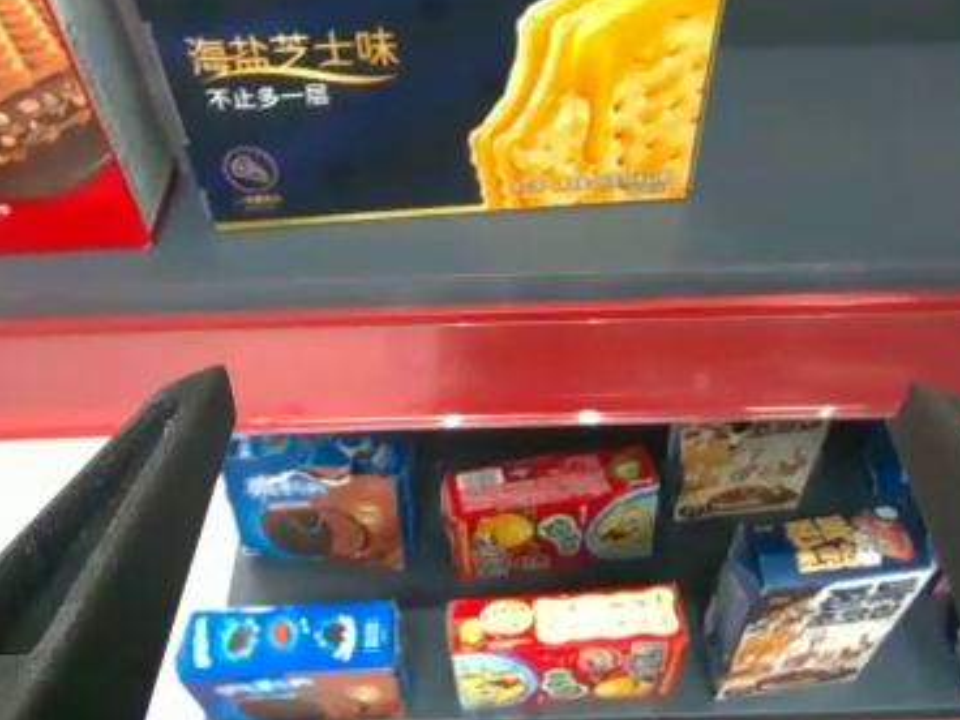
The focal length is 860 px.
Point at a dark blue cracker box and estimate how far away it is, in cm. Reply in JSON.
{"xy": [283, 666], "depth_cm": 50.2}
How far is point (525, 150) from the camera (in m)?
0.26
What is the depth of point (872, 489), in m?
0.63
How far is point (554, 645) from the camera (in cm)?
51.3
